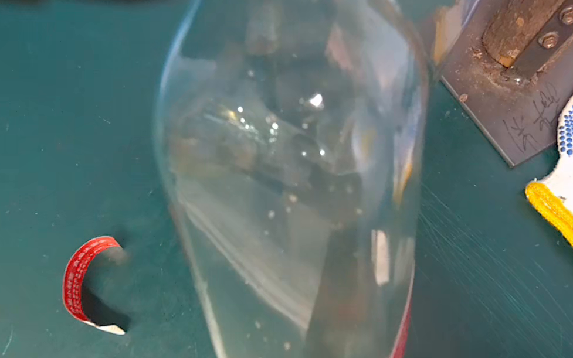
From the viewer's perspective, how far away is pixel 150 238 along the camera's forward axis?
25.9cm

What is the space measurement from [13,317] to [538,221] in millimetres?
342

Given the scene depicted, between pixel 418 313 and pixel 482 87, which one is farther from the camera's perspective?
pixel 482 87

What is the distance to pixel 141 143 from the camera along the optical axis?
0.949 feet

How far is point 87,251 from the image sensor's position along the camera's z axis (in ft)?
0.81

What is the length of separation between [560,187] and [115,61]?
1.138 ft

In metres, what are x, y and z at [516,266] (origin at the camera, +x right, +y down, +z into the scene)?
(0.154, 0.055, 0.257)

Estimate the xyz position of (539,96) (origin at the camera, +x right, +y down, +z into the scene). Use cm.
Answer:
(20.5, -6.2, 31.1)

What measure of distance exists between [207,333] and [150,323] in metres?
0.03

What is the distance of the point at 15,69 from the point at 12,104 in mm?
31

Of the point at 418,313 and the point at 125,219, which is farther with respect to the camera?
the point at 125,219

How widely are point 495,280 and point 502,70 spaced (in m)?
0.16

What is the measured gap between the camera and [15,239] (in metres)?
0.26

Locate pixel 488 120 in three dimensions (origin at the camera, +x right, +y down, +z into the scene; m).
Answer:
(0.158, -0.043, 0.302)

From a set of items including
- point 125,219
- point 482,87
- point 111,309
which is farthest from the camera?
point 482,87

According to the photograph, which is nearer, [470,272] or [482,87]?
[470,272]

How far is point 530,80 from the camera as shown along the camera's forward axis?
31.4 cm

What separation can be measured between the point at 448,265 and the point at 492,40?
0.588ft

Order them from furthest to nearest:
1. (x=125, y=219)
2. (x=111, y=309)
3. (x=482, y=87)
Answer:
(x=482, y=87), (x=125, y=219), (x=111, y=309)

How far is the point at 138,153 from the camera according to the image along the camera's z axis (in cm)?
28.5

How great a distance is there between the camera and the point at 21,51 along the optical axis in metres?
0.32

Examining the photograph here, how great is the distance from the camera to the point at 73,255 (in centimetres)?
25.2

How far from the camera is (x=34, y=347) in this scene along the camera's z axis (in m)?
0.23
